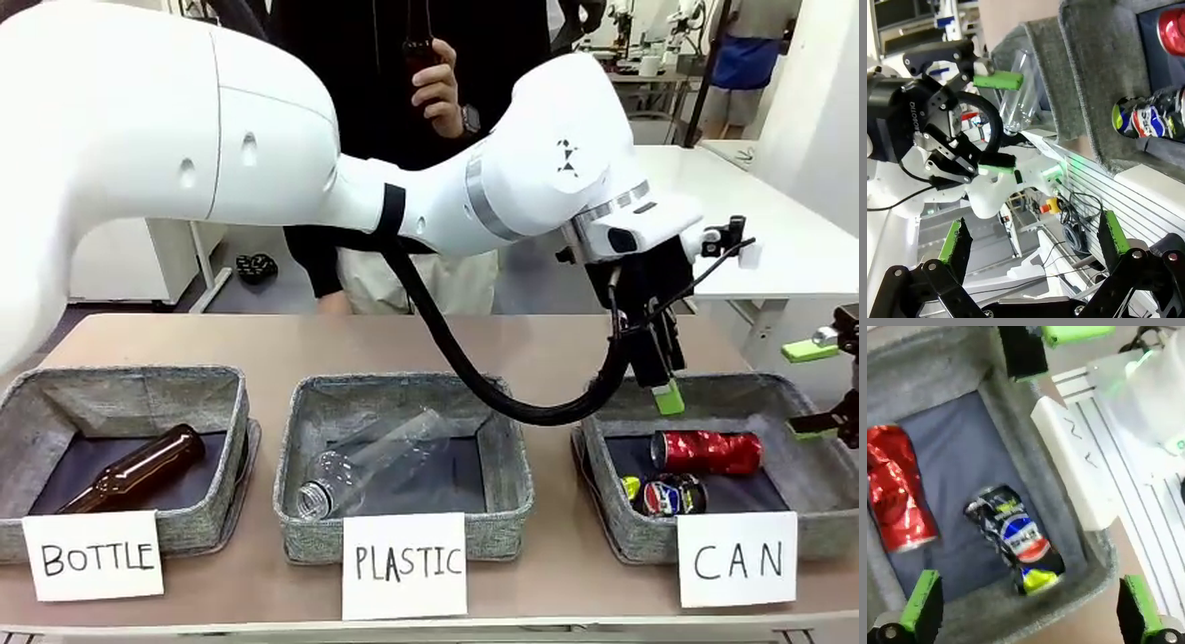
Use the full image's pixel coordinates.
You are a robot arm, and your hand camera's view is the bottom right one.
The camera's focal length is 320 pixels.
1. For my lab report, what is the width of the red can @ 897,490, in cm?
5.4 centimeters.
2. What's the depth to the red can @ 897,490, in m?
0.289 meters.
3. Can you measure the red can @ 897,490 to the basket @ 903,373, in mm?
134 millimeters.
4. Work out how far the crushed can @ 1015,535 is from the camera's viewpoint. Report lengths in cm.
29.0 centimeters.
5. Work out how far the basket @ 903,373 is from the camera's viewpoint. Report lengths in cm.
32.2 centimeters.
